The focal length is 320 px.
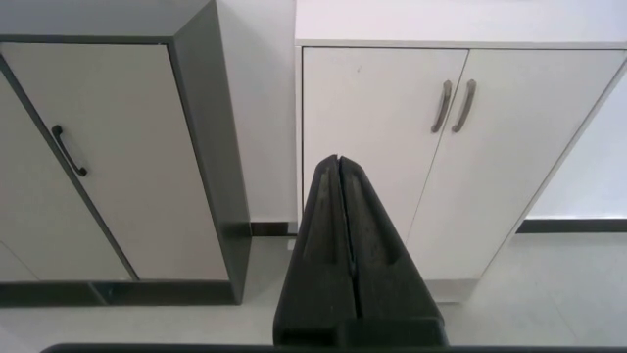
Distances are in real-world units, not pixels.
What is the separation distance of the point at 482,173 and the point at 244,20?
0.57m

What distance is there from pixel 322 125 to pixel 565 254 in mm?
1044

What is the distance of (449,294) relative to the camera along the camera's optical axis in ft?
3.12

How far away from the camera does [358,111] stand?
51.7 cm

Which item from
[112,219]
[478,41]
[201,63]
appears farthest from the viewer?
[112,219]

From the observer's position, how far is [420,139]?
22.10 inches

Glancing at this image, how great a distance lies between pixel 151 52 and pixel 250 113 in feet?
1.25

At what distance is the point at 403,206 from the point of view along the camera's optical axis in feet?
2.22

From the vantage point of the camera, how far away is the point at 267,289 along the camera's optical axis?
0.98m

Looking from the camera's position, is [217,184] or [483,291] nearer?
[217,184]

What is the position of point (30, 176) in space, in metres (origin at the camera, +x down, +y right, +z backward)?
(-0.010, -0.521, -0.609)

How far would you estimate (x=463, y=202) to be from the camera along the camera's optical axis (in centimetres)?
66.9

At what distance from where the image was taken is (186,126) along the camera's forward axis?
525 mm

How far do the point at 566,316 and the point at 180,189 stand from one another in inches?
43.92

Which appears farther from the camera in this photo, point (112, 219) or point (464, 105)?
point (112, 219)

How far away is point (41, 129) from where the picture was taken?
1.759ft

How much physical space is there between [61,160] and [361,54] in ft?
1.79

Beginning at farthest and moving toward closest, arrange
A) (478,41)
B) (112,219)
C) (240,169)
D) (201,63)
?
1. (240,169)
2. (112,219)
3. (201,63)
4. (478,41)

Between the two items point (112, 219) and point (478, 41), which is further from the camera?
point (112, 219)

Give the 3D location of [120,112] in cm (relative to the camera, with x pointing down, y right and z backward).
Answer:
(-11.0, -29.8, -51.0)

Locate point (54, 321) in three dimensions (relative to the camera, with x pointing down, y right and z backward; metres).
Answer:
(0.384, -0.706, -0.904)

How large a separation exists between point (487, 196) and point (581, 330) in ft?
2.07

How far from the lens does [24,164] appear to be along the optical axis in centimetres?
58.9
